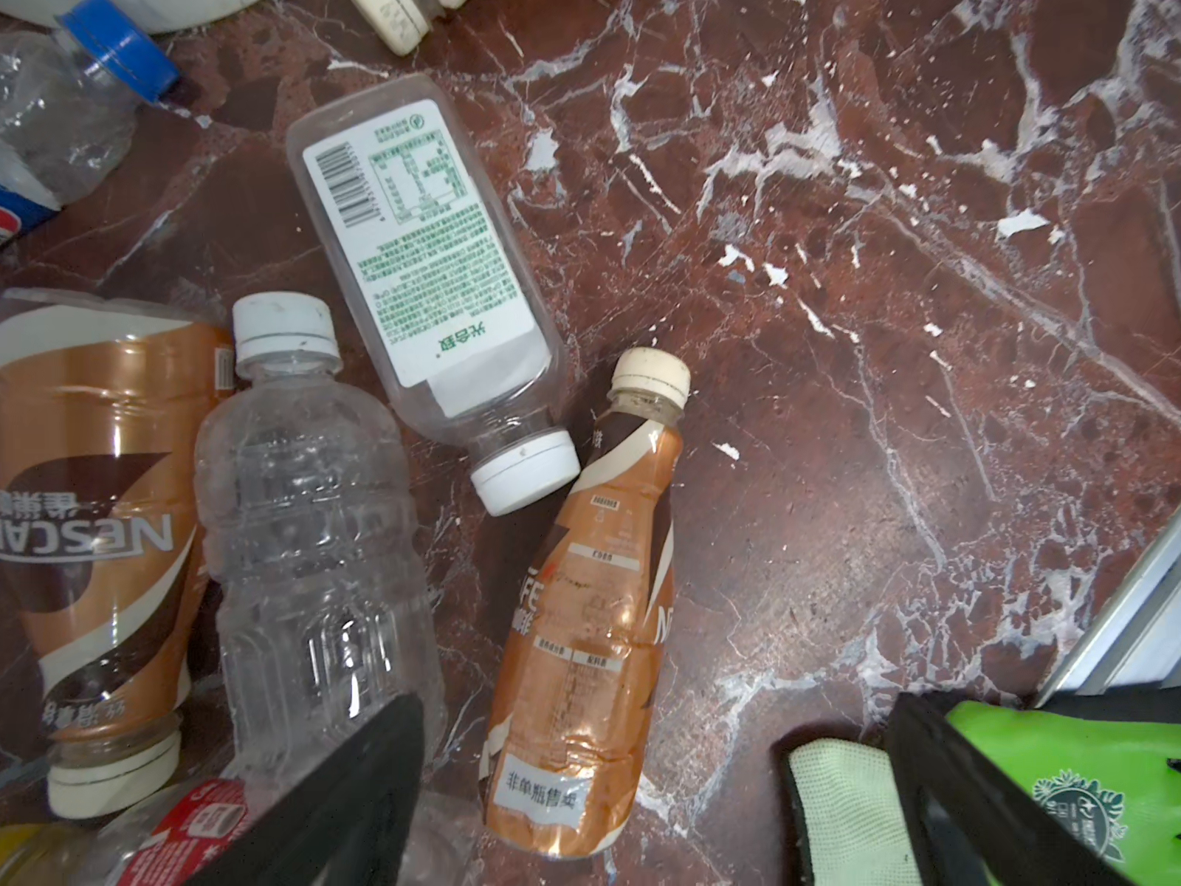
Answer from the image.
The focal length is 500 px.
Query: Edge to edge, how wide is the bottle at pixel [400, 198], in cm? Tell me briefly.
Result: I'd say 6.4 cm.
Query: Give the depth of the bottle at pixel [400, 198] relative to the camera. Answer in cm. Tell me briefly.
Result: About 18.6 cm.
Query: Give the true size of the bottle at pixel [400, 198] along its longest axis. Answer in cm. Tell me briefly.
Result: 15.7 cm end to end.
